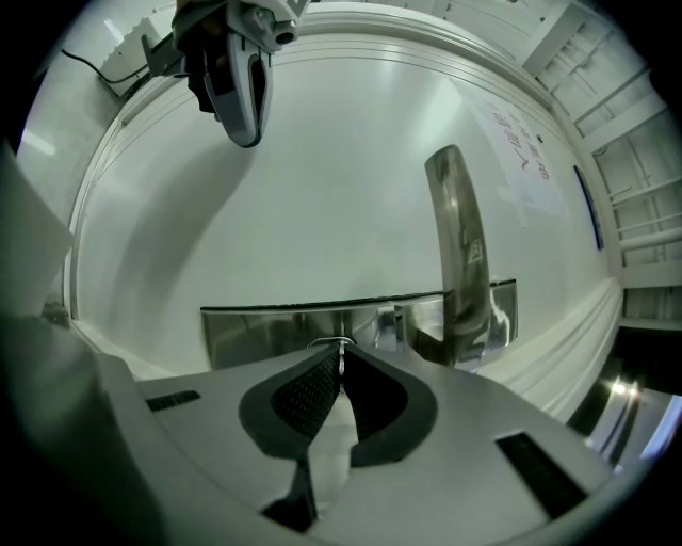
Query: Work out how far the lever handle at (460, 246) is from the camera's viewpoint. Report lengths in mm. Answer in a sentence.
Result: It's 70 mm away.
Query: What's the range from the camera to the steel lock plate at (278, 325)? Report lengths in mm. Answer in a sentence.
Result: It's about 120 mm away.
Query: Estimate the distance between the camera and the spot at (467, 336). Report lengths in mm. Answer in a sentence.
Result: It's roughly 66 mm from the lens.
